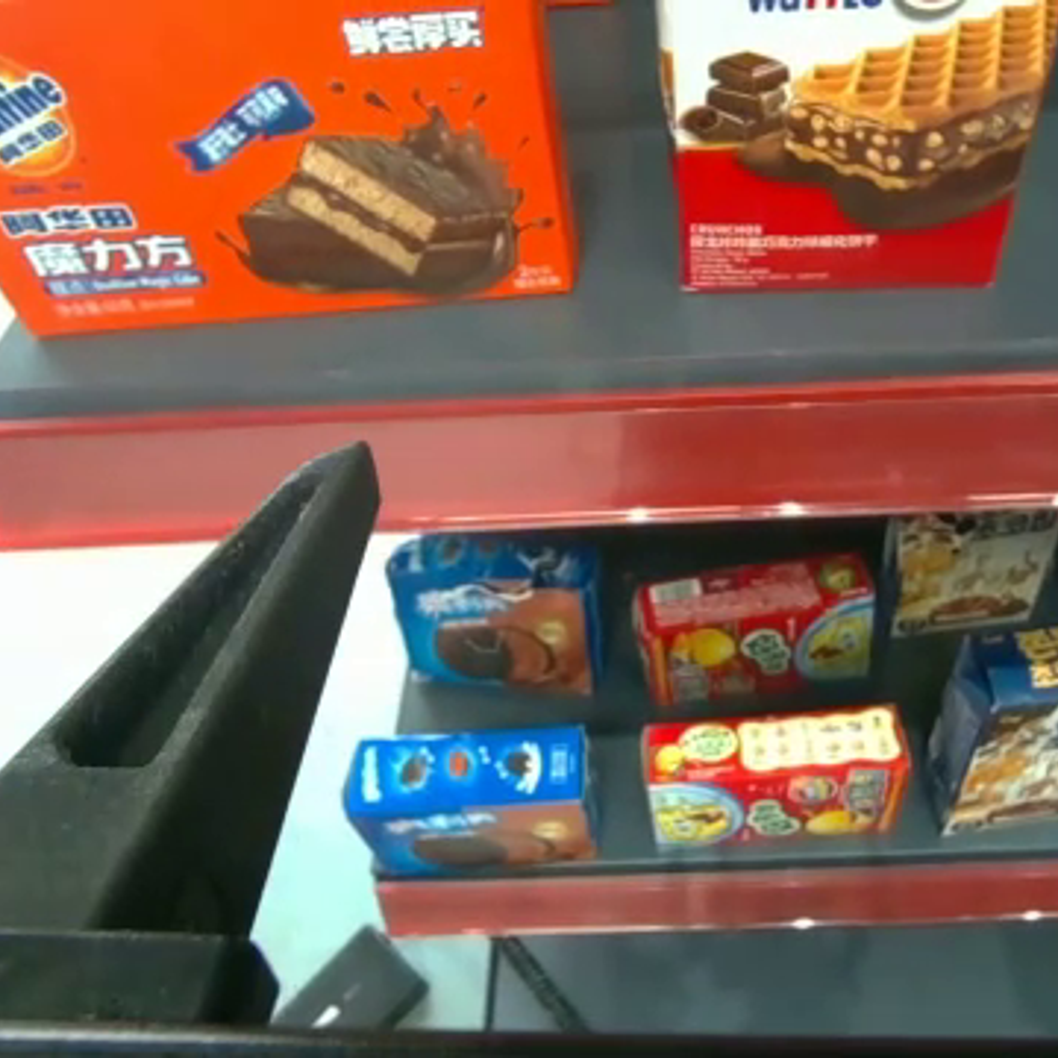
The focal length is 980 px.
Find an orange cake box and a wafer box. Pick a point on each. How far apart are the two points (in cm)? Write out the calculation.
Orange cake box: pixel (216, 148), depth ≈ 25.5 cm
Wafer box: pixel (865, 133), depth ≈ 25.6 cm
Gap across the image ≈ 17.0 cm
Depth gap = 25.6 - 25.5 = 0.1 cm
Distance = √(gap across the image² + depth gap²) = √(17.0² + 0.1²) = 17.0 cm
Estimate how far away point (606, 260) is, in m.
0.307
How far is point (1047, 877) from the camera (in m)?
0.580
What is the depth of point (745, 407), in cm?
27.4
